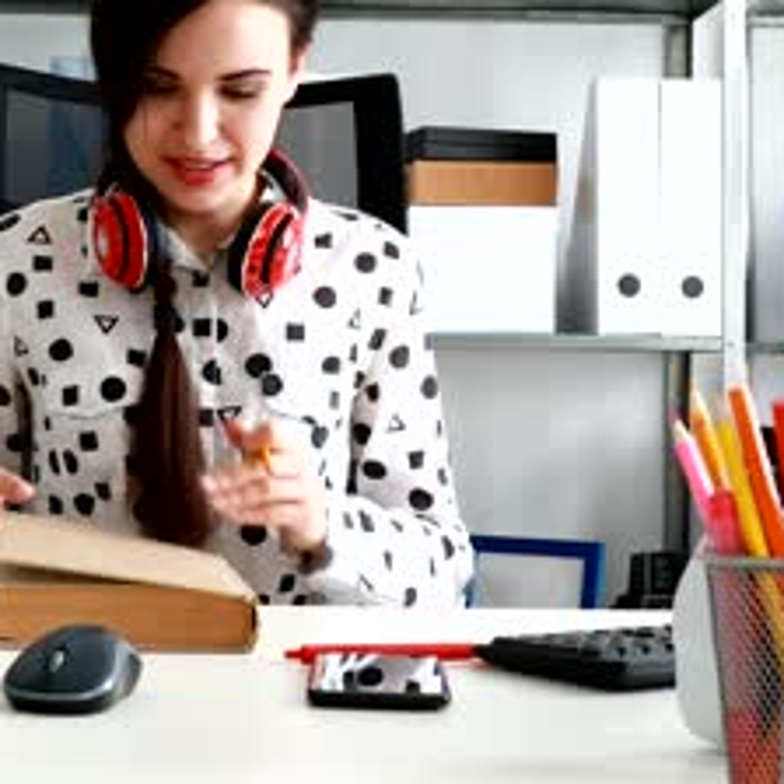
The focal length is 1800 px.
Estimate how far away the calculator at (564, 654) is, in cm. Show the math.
Opposite edges: (478, 655), (674, 643)
True span ≈ 10.8 cm
Span in pixels = √((674 - 478)² + (655 - 643)²) = 196 px
Depth = focal length × true span / span in pixels = 1800 × 10.8 / 196 = 99.2 cm
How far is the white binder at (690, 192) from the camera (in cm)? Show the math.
Opposite edges: (690, 79), (690, 337)
True span ≈ 34.5 cm
Span in pixels = 337 - 79 = 258 px
Depth = focal length × true span / span in pixels = 1800 × 34.5 / 258 = 240.7 cm
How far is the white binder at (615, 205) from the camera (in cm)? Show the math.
Opposite edges: (617, 76), (606, 333)
True span ≈ 34.6 cm
Span in pixels = √((617 - 606)² + (333 - 76)²) = 257 px
Depth = focal length × true span / span in pixels = 1800 × 34.6 / 257 = 242.3 cm
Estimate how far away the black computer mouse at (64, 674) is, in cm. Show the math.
Opposite edges: (5, 670), (142, 670)
True span ≈ 6.7 cm
Span in pixels = 142 - 5 = 137 px
Depth = focal length × true span / span in pixels = 1800 × 6.7 / 137 = 88.0 cm
